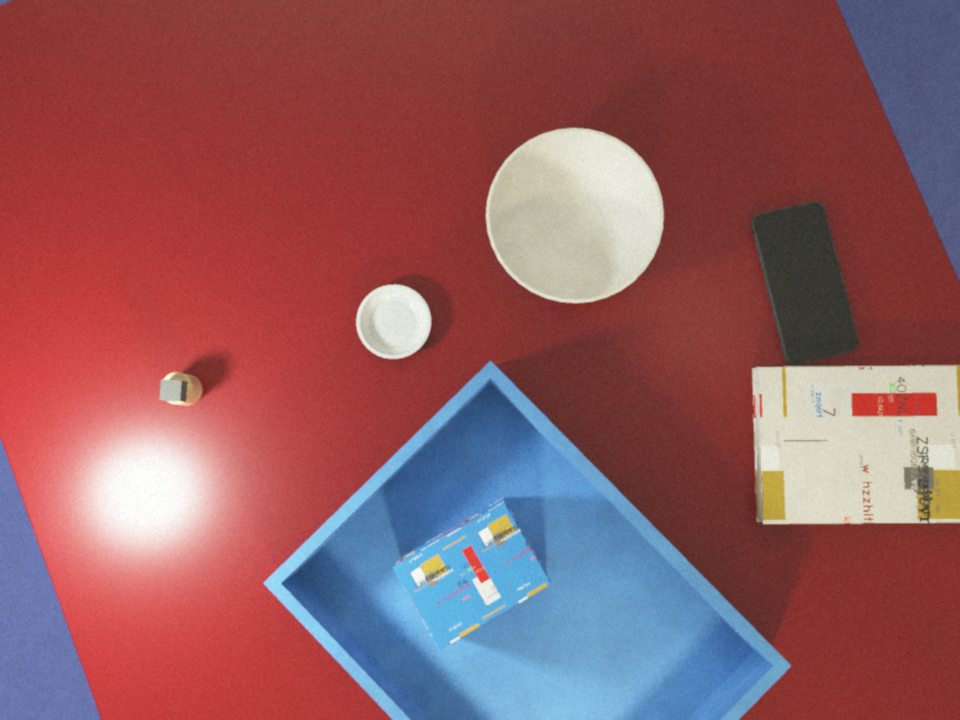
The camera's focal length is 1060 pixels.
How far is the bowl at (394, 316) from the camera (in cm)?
108.9
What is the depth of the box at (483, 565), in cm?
97.8
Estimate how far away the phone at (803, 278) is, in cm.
108.0
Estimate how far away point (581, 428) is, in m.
1.082
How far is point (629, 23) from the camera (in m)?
1.115
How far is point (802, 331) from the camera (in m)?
1.079
